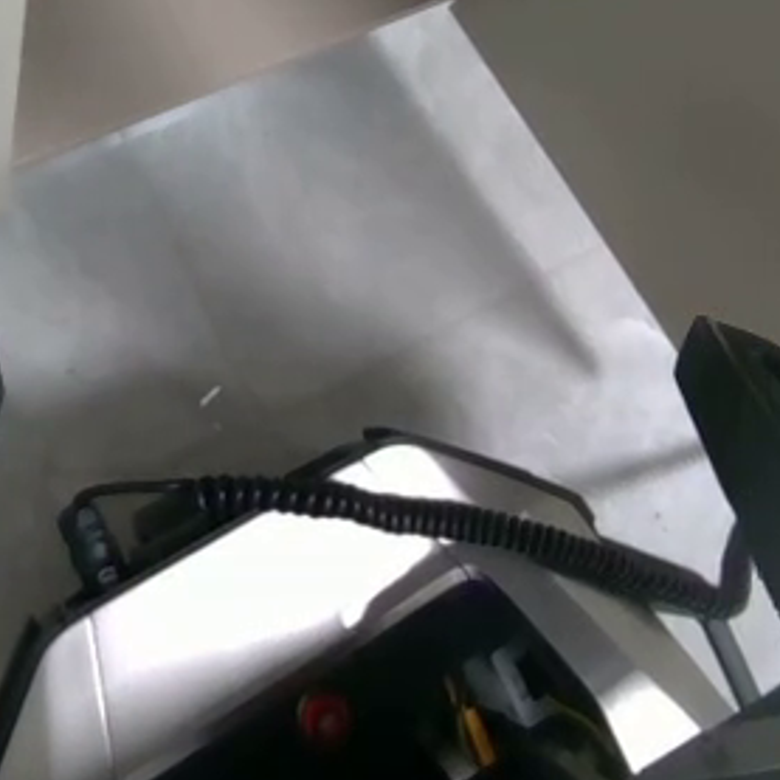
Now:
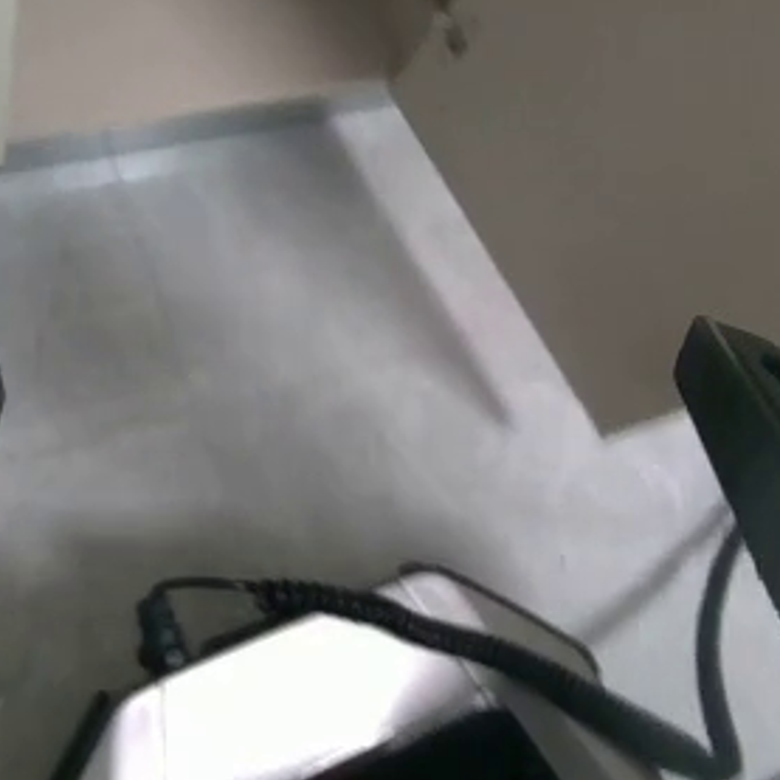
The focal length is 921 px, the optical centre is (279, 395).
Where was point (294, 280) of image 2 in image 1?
[350, 243]
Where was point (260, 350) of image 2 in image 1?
[322, 336]
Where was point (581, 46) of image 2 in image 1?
[741, 0]
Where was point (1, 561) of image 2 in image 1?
hidden
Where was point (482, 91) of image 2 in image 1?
[588, 29]
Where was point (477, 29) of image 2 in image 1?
out of view
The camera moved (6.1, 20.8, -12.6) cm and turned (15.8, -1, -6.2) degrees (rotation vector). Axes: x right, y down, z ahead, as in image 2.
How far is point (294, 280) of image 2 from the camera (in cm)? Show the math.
Match in image 1: (350, 243)
Lens distortion: small
Corrected for the turn = (350, 243) rotated by (-15.8, 1, 6.2) degrees = (368, 508)
Shift in y = 508 − 280 = 228 px
Pixels from centre = 508 − 395 = 113 px
Depth = (focal length × move down − pixels from centre × move ahead) / shift = (921 × 20.8 − 113 × (-12.6)) / 228 = (19156.8 − (-1423.8)) / 228 = 20580.6 / 228 = 90.3 cm
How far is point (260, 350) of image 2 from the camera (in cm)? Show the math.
Match in image 1: (322, 336)
Lens distortion: small
Corrected for the turn = (322, 336) rotated by (-15.8, 1, 6.2) degrees = (332, 599)
Shift in y = 599 − 350 = 249 px
Pixels from centre = 599 − 395 = 204 px
Depth = (focal length × move down − pixels from centre × move ahead) / shift = (921 × 20.8 − 204 × (-12.6)) / 249 = (19156.8 − (-2570.4)) / 249 = 21727.2 / 249 = 87.3 cm
